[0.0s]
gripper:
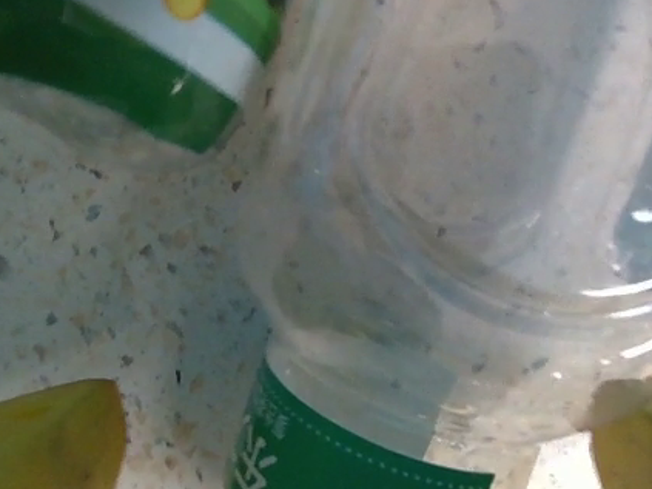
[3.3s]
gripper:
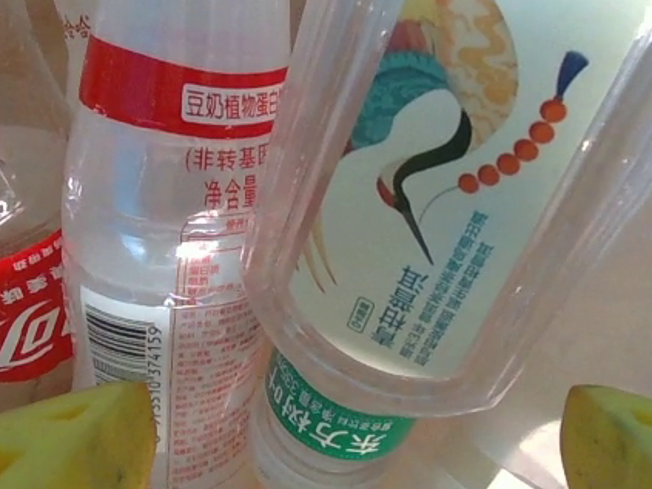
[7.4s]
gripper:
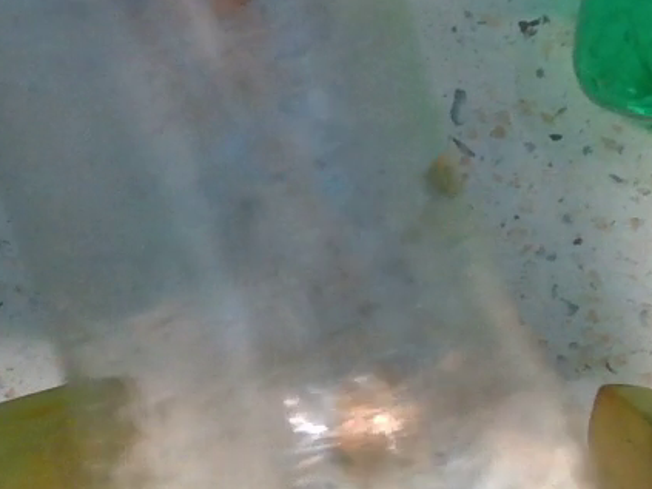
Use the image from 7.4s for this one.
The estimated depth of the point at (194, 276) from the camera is 0.11 m.
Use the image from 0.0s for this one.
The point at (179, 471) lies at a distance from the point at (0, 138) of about 0.07 m.
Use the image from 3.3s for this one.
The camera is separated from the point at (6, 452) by 0.07 m.
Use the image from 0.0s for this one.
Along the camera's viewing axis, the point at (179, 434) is 0.12 m out.
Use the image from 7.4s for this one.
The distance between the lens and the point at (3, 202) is 0.12 m.
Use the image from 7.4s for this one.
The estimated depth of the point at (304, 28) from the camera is 0.10 m.
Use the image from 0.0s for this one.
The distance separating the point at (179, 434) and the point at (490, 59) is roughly 0.09 m.
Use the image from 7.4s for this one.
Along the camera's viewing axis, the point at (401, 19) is 0.10 m out.
